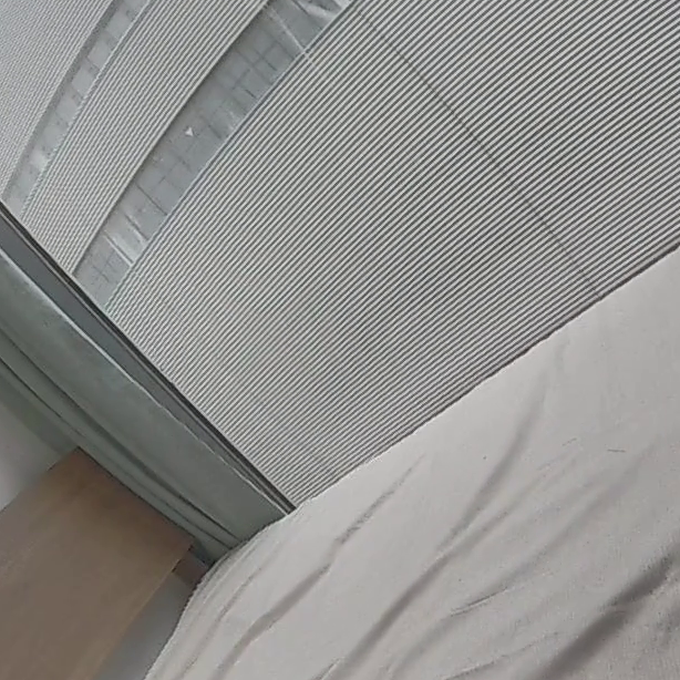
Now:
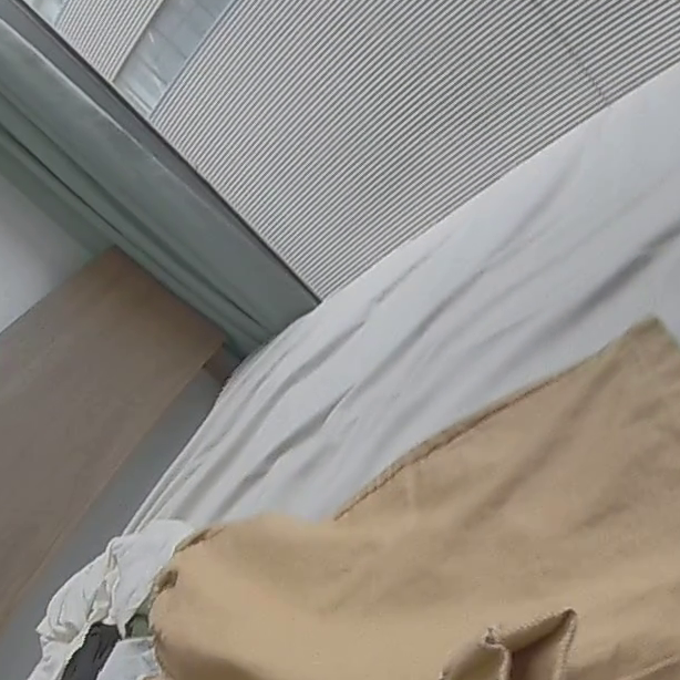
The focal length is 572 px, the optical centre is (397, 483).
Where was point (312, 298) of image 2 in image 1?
[280, 505]
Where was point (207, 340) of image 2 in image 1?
[174, 546]
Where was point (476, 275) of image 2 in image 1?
[439, 559]
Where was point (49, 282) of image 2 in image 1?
[12, 489]
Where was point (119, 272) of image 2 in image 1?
[84, 477]
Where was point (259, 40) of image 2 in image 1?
[220, 249]
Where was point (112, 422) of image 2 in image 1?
[75, 641]
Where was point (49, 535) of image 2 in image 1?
out of view
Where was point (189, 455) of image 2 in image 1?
out of view
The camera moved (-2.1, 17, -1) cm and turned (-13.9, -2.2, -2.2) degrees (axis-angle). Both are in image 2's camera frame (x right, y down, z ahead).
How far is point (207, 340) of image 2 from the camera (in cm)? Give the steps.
Same point in image 1: (174, 546)
Lens distortion: too large to triangulate
Estimated depth ≈ 144.7 cm
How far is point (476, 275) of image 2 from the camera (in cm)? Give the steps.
Same point in image 1: (439, 559)
Lens distortion: too large to triangulate
Estimated depth ≈ 62.3 cm
